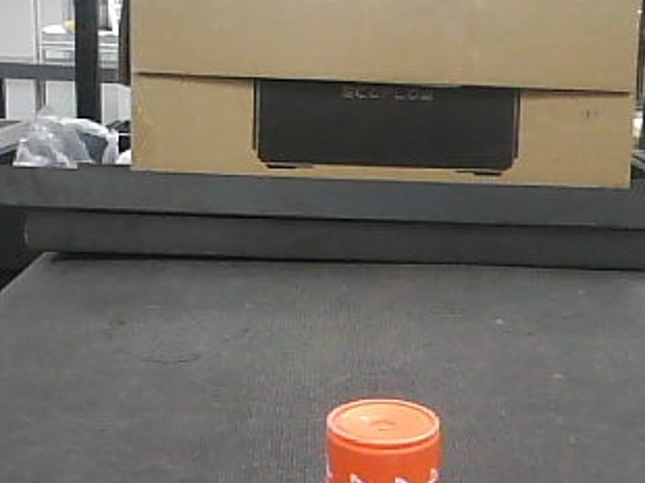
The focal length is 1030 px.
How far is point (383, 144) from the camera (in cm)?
91.3
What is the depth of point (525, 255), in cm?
92.1
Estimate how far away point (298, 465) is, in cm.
54.2
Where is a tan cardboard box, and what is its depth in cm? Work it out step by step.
Position in the image: (521, 26)
Opposite edges: (131, 47), (634, 68)
Size in pixels = sqrt((634 - 131)**2 + (68 - 47)**2) = 503 px
Physical size ~ 44.8 cm
Depth = focal length * physical size / size in pixels = 1030 * 44.8 / 503 = 91.7 cm
